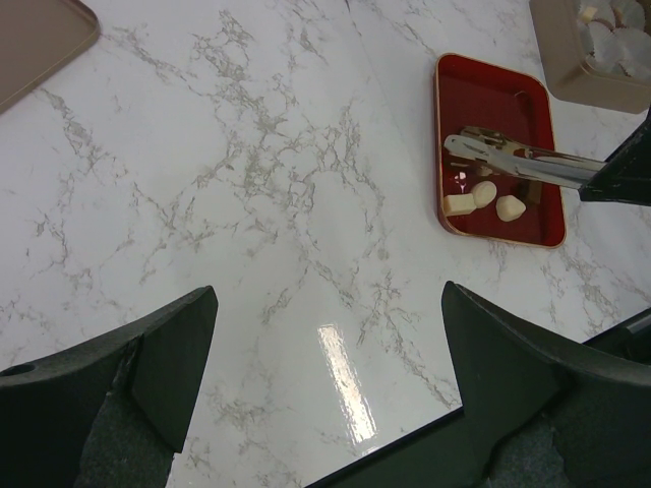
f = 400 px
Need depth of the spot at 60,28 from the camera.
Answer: 14.8 inches.
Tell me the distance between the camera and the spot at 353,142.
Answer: 17.2 inches.
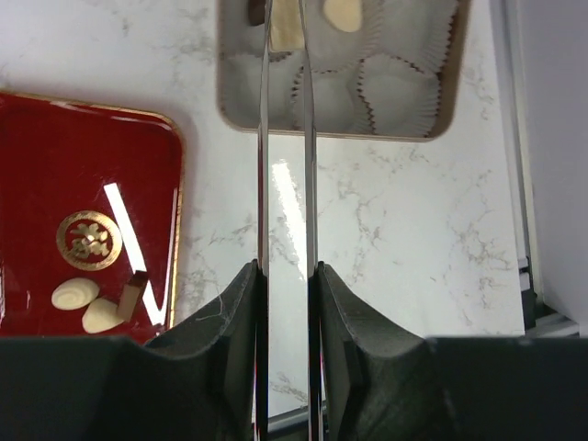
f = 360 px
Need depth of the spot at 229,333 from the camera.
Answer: 3.1 inches.
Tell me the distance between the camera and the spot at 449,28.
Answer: 11.2 inches.
